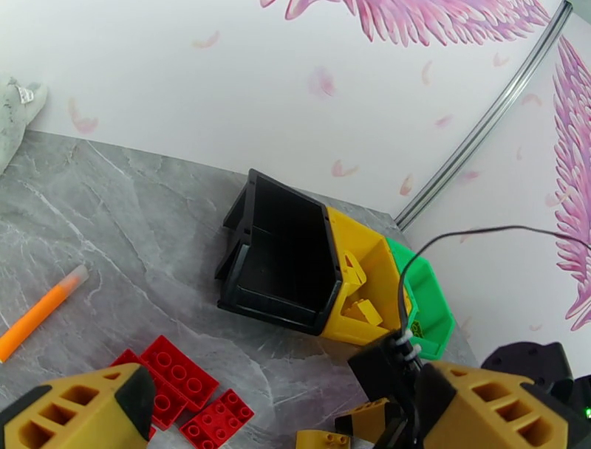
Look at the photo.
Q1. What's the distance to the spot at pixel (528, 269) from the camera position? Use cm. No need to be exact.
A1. approx. 54 centimeters

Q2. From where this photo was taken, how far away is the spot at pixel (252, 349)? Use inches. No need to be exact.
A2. approx. 12 inches

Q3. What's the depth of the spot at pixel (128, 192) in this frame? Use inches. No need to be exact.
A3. approx. 14 inches

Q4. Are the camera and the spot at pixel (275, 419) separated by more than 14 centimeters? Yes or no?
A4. yes

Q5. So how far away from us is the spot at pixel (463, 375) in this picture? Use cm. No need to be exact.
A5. approx. 7 centimeters

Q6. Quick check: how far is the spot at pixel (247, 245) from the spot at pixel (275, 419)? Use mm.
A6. approx. 171 millimeters

